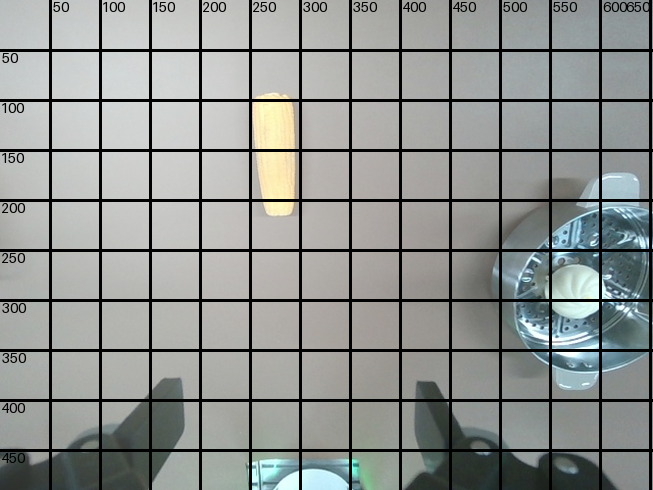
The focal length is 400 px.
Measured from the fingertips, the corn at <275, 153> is 38cm away.
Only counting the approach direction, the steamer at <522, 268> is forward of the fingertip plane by 34cm.
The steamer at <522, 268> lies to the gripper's right.
